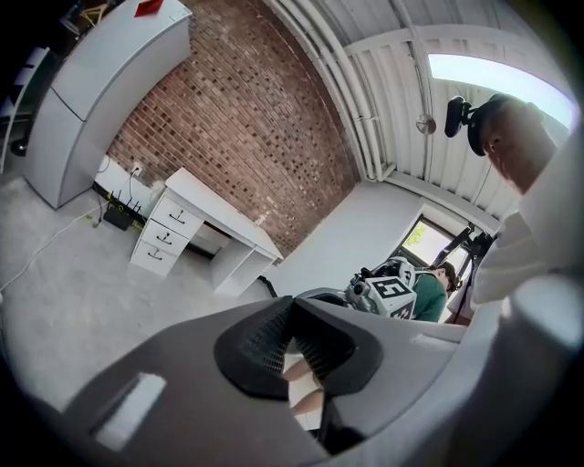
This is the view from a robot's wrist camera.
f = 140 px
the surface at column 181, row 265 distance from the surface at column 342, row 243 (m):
2.12
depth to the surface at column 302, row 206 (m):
2.05
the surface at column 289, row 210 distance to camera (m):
1.97
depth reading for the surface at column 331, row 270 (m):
1.96
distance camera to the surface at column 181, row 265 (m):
1.16
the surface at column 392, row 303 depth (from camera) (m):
0.16
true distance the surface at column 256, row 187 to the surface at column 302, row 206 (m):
0.77
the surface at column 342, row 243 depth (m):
2.06
